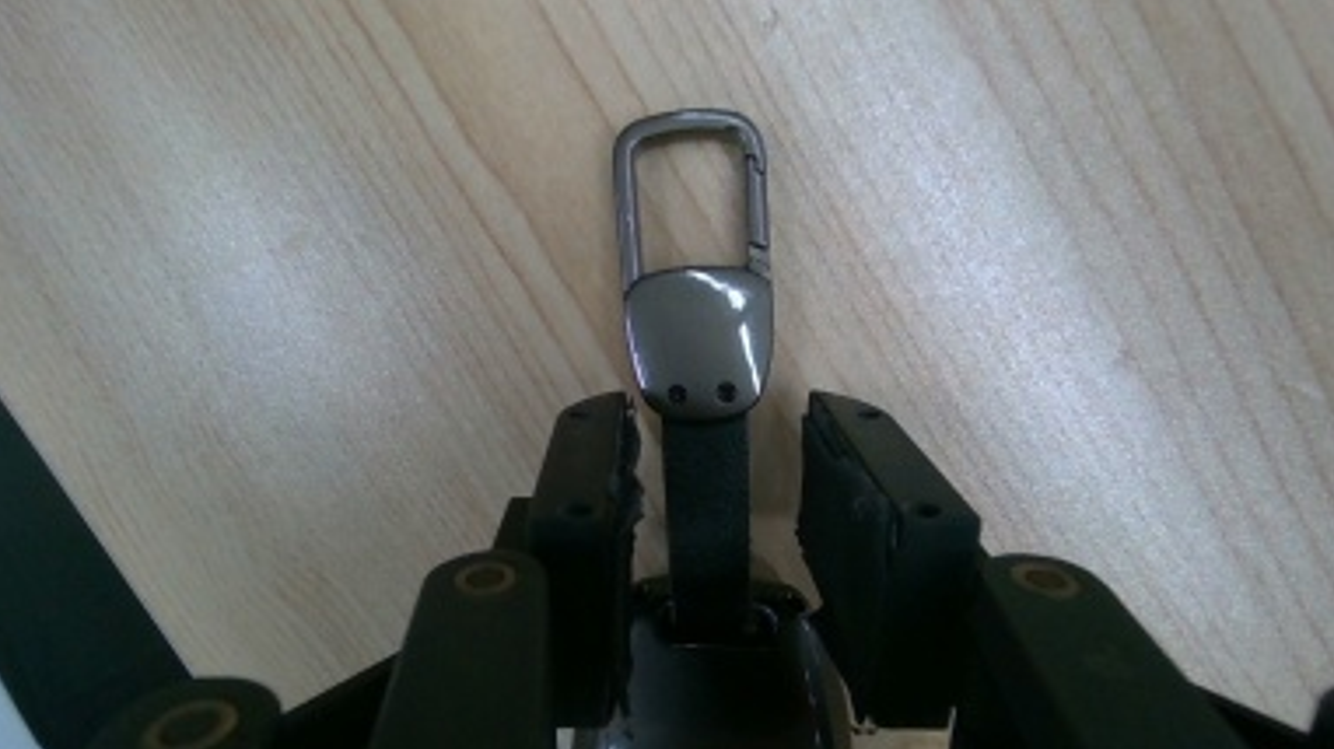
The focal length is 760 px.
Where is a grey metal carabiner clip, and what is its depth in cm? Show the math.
Pixel: (698, 309)
Opposite edges: (622, 268), (769, 260)
Size in the image = sqrt((769 - 622)^2 + (268 - 260)^2) = 147 px
Actual size: about 2.1 cm
Distance = focal length * actual size / size in the image = 760 * 2.1 / 147 = 10.9 cm
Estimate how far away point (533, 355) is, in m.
0.116
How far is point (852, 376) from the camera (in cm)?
11.4
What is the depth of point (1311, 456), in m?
0.110
